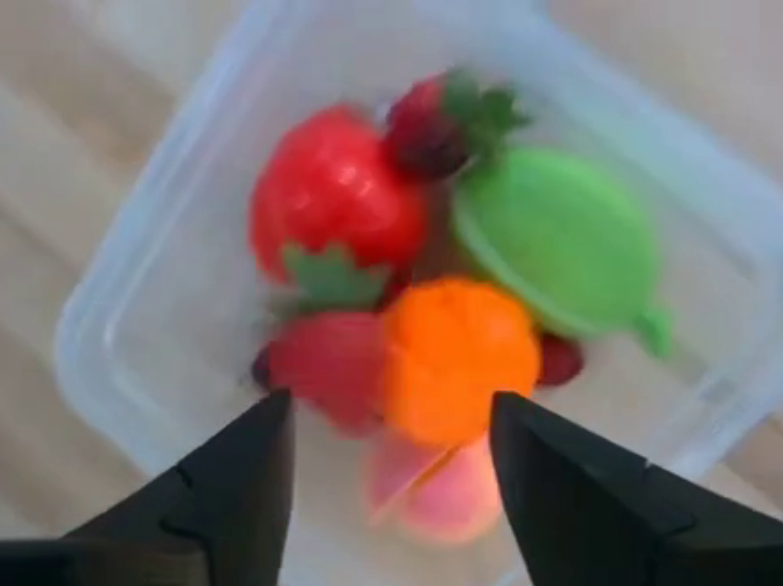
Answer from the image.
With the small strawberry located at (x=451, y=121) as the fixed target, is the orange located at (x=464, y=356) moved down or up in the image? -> Up.
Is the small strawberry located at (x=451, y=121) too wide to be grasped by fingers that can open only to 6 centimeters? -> No.
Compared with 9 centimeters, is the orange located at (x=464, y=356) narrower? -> Yes.
